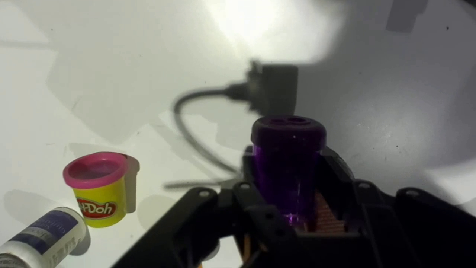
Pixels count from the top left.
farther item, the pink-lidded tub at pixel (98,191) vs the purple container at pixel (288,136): pink-lidded tub
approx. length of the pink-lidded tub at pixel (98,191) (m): 0.067
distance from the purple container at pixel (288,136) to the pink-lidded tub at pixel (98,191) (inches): 6.7
